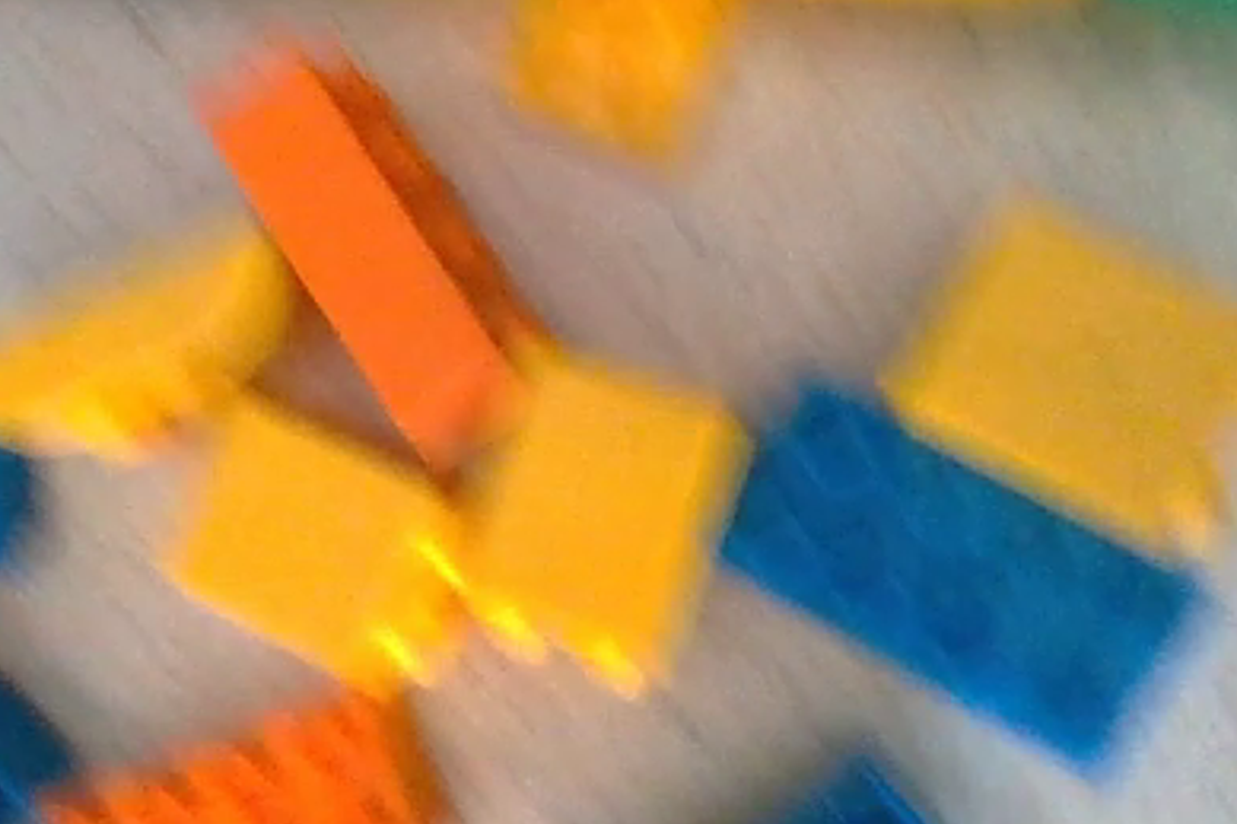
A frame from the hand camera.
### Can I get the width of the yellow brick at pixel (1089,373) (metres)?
~0.039 m

